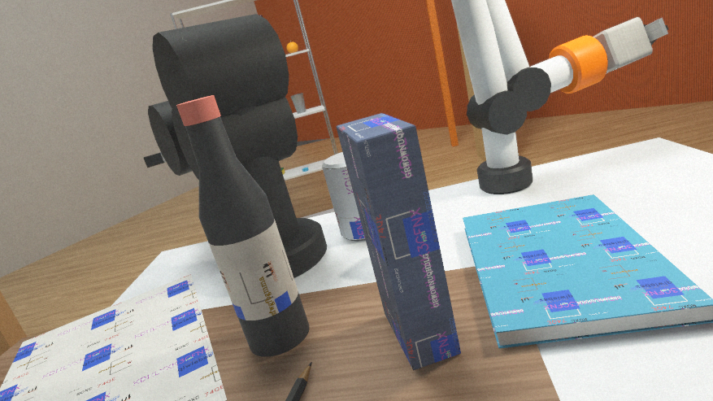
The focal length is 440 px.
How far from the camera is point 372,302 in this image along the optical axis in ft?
1.458

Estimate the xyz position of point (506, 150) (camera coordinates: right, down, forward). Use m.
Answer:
(0.207, -0.070, 0.615)

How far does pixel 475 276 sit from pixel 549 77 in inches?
12.37

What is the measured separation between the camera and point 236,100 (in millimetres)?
475

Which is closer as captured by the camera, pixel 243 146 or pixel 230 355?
pixel 230 355

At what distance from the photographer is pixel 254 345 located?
0.404 metres

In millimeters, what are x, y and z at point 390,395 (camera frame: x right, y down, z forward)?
(25, 143, 324)

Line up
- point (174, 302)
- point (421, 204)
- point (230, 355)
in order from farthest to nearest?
point (174, 302)
point (230, 355)
point (421, 204)

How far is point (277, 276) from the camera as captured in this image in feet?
1.271

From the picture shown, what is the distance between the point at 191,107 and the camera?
343mm

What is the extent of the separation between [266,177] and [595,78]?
467 millimetres

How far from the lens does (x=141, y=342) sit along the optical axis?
480 mm

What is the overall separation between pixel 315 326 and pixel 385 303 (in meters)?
0.085

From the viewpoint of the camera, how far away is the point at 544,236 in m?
0.454

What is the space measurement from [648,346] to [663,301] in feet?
0.122

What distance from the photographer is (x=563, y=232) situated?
1.486 ft

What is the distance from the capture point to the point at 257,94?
0.487 metres

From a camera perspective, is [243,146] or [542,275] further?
[243,146]

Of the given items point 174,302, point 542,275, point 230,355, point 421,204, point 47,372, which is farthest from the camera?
point 174,302

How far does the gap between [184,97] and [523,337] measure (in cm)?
39.1

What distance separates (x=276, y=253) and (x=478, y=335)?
183 millimetres

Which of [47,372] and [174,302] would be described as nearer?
[47,372]

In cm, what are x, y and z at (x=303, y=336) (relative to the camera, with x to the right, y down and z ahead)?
(-5.0, 12.7, 41.4)
